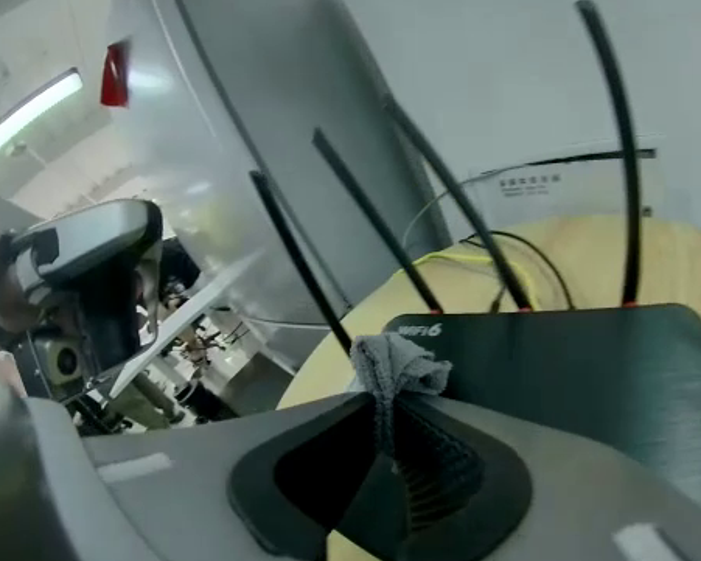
**Compare the surface at (x=322, y=361) with the bunched grey cloth at (x=401, y=365): which one is closer to the camera?**
bunched grey cloth at (x=401, y=365)

**Estimate how far from the lens the router at (x=594, y=384) is. Use centimeters. Number only.**
7.5

**Depth of the surface at (x=490, y=294) from the viewer? Use centimeters. Number only.**
22.9

**distance from camera to the surface at (x=230, y=177)? Use centimeters. Number only.**
30.6

